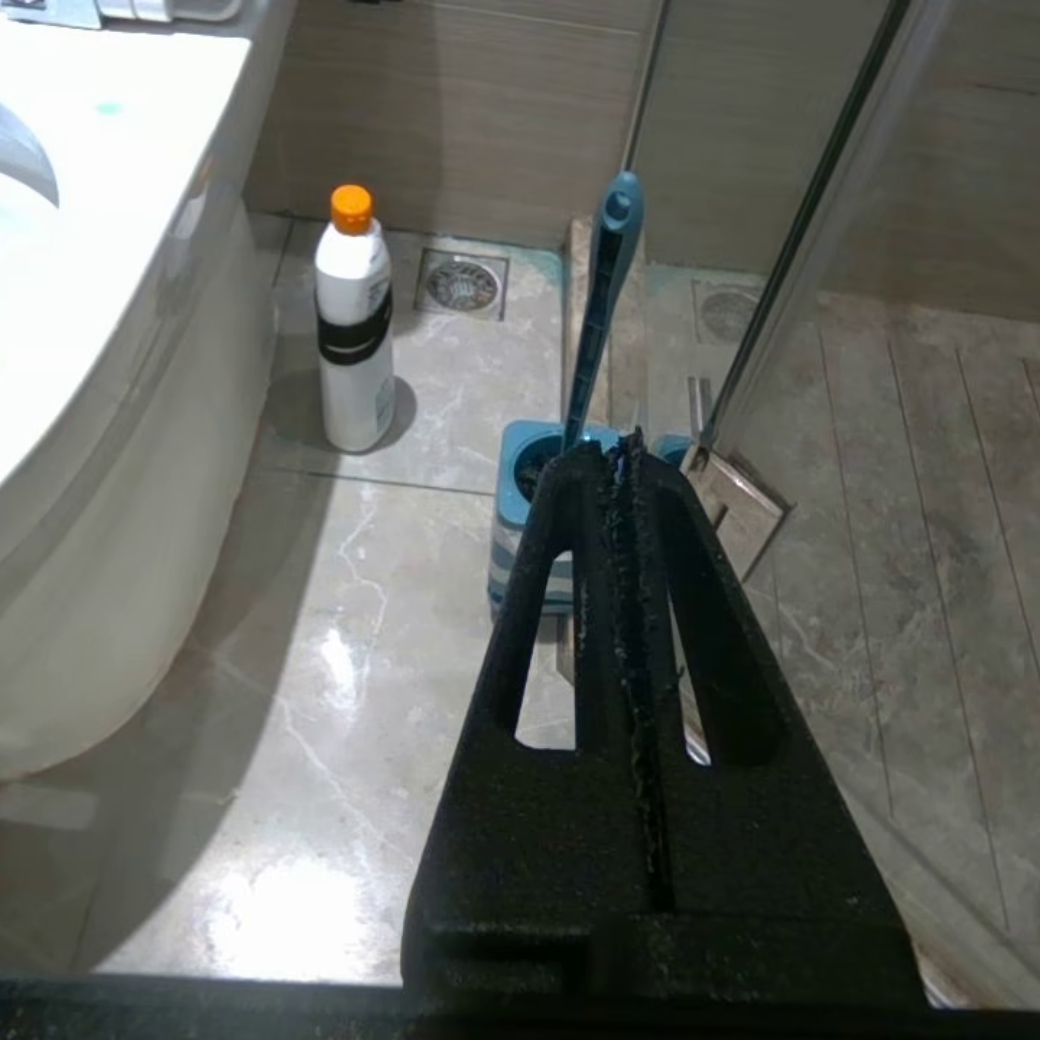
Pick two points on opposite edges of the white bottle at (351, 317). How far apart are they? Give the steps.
Actual size ≈ 5.5 cm
Endpoints: (319, 319), (390, 316)
Size in the image = √((390 - 319)² + (319 - 316)²) = 71 px
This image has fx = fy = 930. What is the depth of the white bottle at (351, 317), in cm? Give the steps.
Depth = focal length · actual size / size in the image = 930 · 5.5 / 71 = 72.0 cm
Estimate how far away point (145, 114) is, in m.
0.49
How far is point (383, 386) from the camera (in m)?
0.78
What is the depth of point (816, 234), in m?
0.40
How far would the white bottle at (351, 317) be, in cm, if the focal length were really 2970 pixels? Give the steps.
Depth = focal length · actual size / size in the image = 2970 · 5.5 / 71 = 230.1 cm
